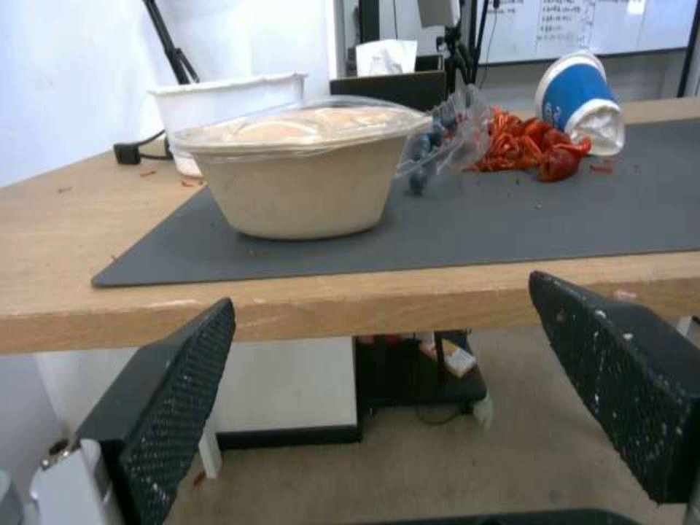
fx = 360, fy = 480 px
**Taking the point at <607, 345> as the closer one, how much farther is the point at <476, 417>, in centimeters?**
approx. 109.7 cm

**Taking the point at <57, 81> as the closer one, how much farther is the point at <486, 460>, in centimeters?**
approx. 25.2 cm

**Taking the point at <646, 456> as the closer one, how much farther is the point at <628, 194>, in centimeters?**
approx. 25.1 cm

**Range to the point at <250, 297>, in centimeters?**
approx. 22.8 cm

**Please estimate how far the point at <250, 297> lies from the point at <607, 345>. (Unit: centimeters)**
approx. 19.2 cm

